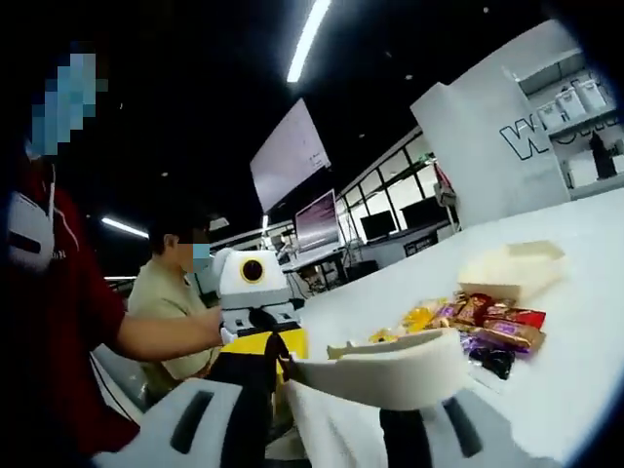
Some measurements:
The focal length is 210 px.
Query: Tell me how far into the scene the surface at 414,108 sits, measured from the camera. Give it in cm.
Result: Roughly 240.7 cm
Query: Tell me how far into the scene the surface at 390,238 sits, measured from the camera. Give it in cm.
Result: Roughly 269.8 cm
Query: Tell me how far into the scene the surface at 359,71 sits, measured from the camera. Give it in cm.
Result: Roughly 174.6 cm
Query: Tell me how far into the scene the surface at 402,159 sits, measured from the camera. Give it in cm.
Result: Roughly 377.0 cm
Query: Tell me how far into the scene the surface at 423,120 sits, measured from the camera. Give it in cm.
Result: Roughly 237.0 cm
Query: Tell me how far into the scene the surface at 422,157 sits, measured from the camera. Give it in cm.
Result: Roughly 331.9 cm
